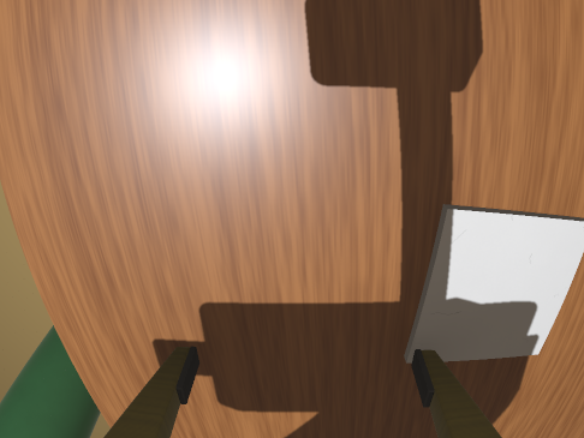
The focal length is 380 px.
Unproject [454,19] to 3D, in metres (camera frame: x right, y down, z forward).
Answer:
(0.047, -0.059, 0.095)

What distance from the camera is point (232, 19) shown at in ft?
0.32

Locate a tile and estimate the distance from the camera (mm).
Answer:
[495,282], 126 mm

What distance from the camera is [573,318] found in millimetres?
140

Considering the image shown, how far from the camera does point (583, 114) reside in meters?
0.10

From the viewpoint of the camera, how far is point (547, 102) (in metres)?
0.10

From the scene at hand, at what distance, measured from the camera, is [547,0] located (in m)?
0.09

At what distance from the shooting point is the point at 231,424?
0.538 feet

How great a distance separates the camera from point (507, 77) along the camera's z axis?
101mm

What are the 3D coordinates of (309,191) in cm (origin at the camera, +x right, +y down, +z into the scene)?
(0.5, -0.8, 11.8)

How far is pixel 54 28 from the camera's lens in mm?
96
